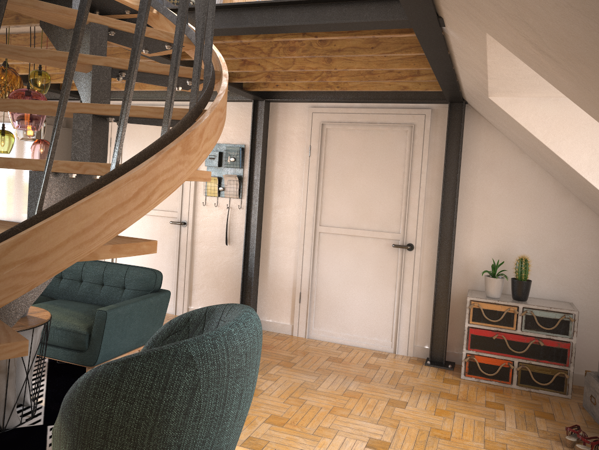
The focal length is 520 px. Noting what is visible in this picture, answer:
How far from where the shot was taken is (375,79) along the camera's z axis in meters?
4.04

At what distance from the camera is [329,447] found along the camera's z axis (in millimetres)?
3059

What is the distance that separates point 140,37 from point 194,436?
1450 mm

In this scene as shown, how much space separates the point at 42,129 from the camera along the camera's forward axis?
3.37m

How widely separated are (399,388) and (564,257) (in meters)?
1.81

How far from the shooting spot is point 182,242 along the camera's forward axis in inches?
224

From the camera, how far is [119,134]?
152 cm

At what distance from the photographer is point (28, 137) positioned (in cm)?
339

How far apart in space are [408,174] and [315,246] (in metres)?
1.15

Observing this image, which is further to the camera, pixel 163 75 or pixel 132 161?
pixel 163 75

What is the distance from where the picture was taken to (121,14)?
9.72 ft

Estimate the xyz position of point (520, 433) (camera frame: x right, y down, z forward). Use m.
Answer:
(1.45, 1.52, 3.41)

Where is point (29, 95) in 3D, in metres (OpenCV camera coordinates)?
(-1.62, -0.64, 3.11)

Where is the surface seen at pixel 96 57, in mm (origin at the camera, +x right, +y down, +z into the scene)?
(-853, -610, 2181)

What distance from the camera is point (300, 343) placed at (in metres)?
5.03

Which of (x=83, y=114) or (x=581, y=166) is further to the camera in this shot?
(x=581, y=166)

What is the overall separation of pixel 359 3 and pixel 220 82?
0.88 metres

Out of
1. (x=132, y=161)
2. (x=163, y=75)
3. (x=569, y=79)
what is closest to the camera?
(x=132, y=161)

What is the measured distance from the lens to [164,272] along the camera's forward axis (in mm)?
5802

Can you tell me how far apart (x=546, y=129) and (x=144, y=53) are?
8.17 ft

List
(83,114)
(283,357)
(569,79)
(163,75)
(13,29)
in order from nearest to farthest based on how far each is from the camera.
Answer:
(569,79) < (83,114) < (163,75) < (13,29) < (283,357)

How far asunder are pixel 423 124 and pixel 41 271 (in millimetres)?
4021

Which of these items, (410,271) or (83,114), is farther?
(410,271)
